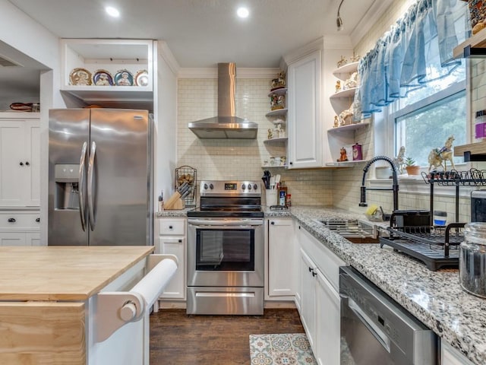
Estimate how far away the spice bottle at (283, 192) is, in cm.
286.3
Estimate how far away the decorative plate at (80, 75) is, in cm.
246.9
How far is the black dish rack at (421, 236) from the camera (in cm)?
99.9
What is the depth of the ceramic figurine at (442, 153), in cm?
119.4
